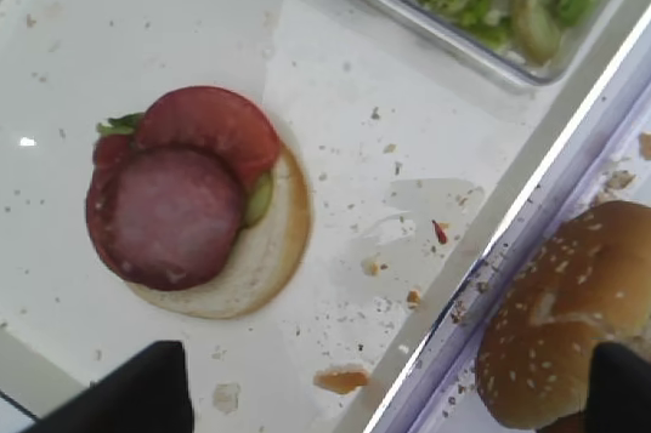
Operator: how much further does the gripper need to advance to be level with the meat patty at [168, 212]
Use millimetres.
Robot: 117 mm
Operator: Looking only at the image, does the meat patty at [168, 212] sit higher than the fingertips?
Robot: yes
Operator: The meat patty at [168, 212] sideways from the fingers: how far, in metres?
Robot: left: 0.085 m
